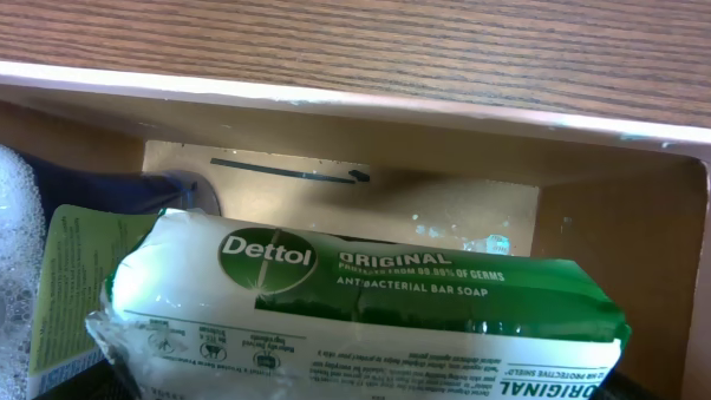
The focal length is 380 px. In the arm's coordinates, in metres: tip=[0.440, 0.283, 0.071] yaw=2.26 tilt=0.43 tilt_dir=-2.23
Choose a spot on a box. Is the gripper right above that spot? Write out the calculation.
Box: at (638, 200)
Going straight down, the gripper lands at: (346, 351)
Error right in the image: about 0.071 m
Error up in the image: about 0.039 m
Image right, in the arm's axes = (cos(yaw), sin(yaw)) = (cos(2.26), sin(2.26)) = (-0.636, 0.772)
Image up, in the arm's axes = (-sin(yaw), cos(yaw)) = (-0.772, -0.636)
Move = error right * image right + error up * image up = 0.071 * (-0.636, 0.772) + 0.039 * (-0.772, -0.636) = (-0.075, 0.030) m
Target = tip + move = (0.440, 0.283) + (-0.075, 0.030) = (0.365, 0.313) m
Distance to move = sqrt((-0.075)^2 + 0.030^2) = 0.081 m
Lined up (within 0.02 m)? 0.081 >= 0.02, so no
